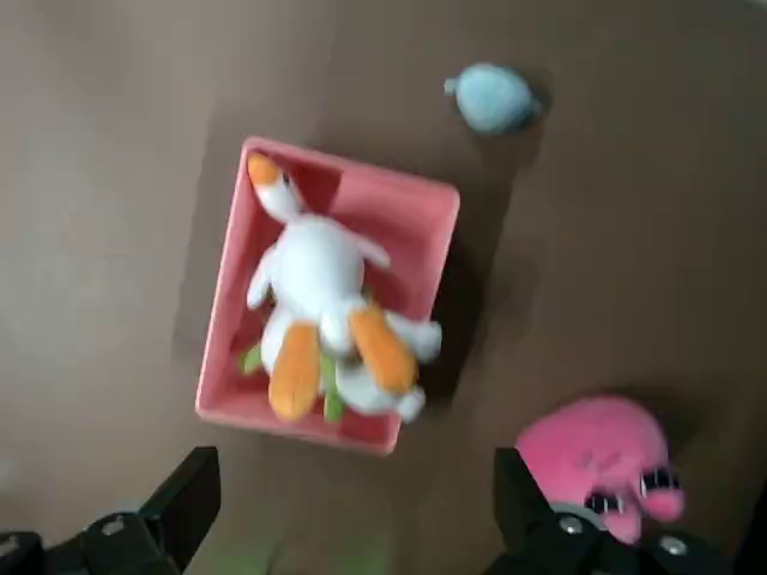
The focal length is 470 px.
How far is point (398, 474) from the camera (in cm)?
67.8
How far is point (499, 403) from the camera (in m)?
0.67
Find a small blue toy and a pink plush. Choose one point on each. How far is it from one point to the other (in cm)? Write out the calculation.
Small blue toy: at (496, 102), depth ~ 52.9 cm
Pink plush: at (595, 454), depth ~ 56.1 cm
Gap in the image plane ~ 43.4 cm
Depth gap = 56.1 - 52.9 = 3.2 cm
Total distance = sqrt(gap in the image plane**2 + depth gap**2) = sqrt(43.4**2 + 3.2**2) = 43.5 cm
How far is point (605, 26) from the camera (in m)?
0.58
